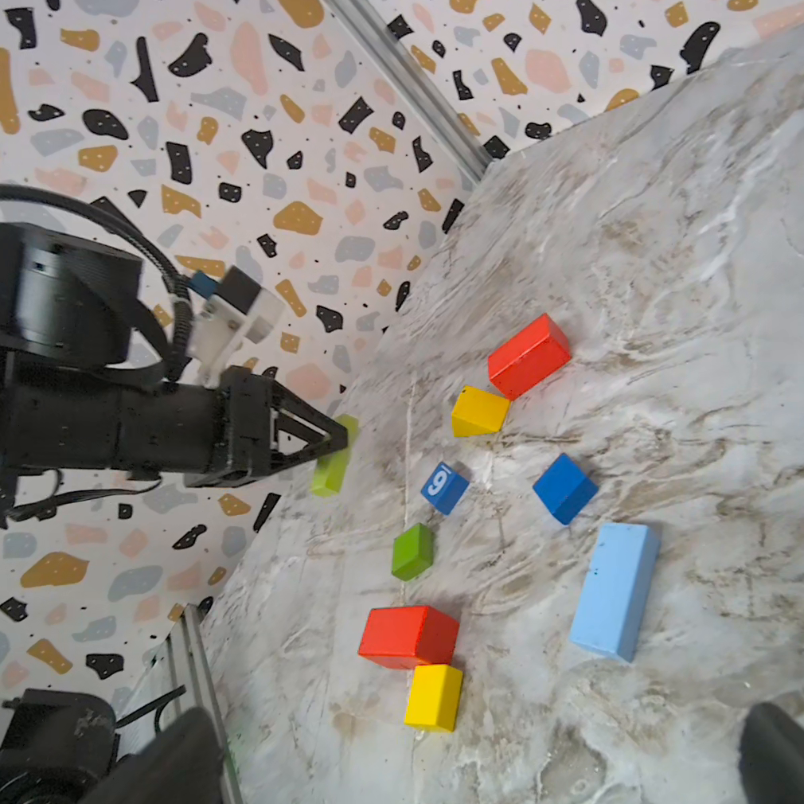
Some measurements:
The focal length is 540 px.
In this photo, the way the lime green brick at <415, 543> must go, left or right, to reach the red block at <536, 350> is right.
Horizontal move in the image needed to bring the lime green brick at <415, 543> to the light blue block at <606, 626>: right.
In the photo, the small yellow cube at <436, 679> appears, relative to the light blue block at <606, 626>, more to the left.
toward the red block at <536, 350>, the camera-relative depth direction for the light blue block at <606, 626>: farther
the lime green brick at <415, 543> is the destination; in depth from the camera, the light blue block at <606, 626> goes farther
